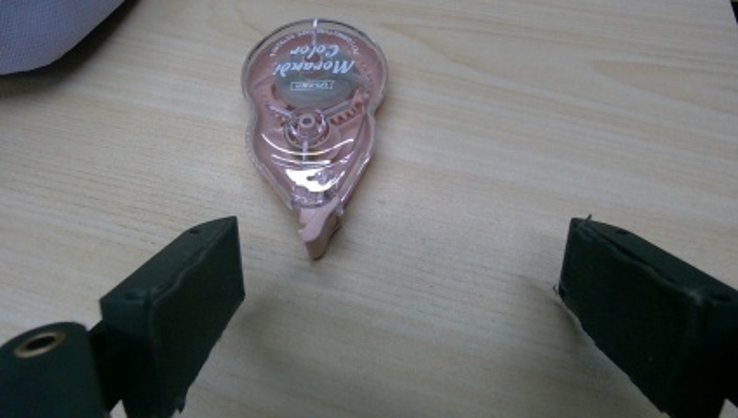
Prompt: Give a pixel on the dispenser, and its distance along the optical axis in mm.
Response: (312, 112), 121 millimeters

